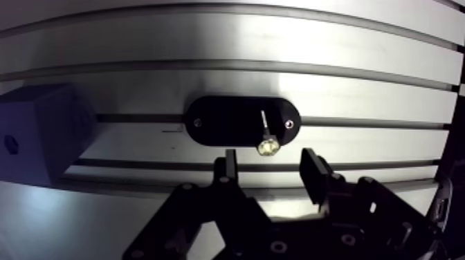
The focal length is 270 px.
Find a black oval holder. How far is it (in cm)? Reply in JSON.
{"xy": [221, 118], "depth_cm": 22.9}
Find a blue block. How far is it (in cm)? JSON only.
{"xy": [47, 115], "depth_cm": 18.6}
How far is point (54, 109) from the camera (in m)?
0.195
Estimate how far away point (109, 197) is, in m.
0.264
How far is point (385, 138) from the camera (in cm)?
25.1
